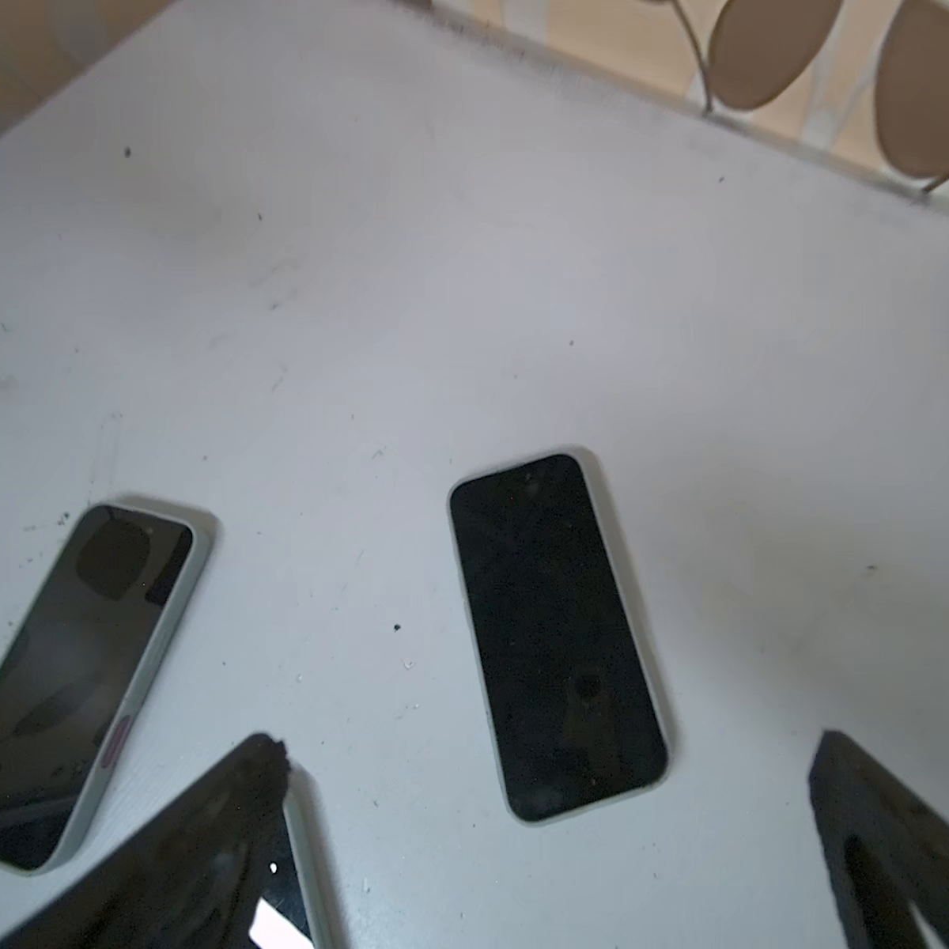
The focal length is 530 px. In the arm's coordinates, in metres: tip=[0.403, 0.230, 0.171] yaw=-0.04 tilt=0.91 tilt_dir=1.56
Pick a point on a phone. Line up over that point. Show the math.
Phone: pixel (580, 742)
Spot straight below the gripper: (553, 743)
Gap right in the image ≈ 0.012 m
Gap up in the image ≈ 0.000 m
Image right, in the arm's axes = (cos(yaw), sin(yaw)) = (cos(-0.04), sin(-0.04)) = (0.999, -0.040)
Image up, in the arm's axes = (-sin(yaw), cos(yaw)) = (0.040, 0.999)
Move = gap right · image right + gap up · image up = 0.012 · (0.999, -0.040) + 0.000 · (0.040, 0.999) = (0.012, 0.000) m
Target = tip + move = (0.403, 0.230) + (0.012, 0.000) = (0.415, 0.230) m
Distance to move = √(0.012² + 0.000²) = 0.012 m
Already lined up (within 0.02 m)? 0.012 < 0.02, so yes
